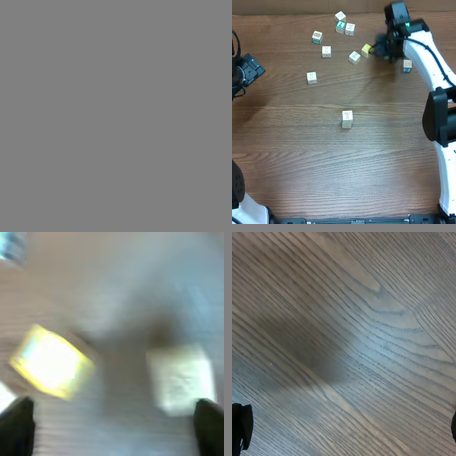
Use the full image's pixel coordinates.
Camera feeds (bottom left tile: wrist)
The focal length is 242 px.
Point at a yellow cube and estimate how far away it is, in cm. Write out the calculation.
Position in the image: (51, 361)
Edges: (34, 385), (67, 341)
Size in the image = √((67 − 34)² + (385 − 341)²) = 55 px
Physical size ≈ 3.5 cm
Distance = focal length × physical size / size in the image = 242 × 3.5 / 55 = 15.4 cm
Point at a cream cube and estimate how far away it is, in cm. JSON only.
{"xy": [180, 377], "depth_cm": 13.4}
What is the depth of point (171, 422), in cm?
16.3
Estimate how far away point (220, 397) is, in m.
0.159
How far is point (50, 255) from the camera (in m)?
0.181
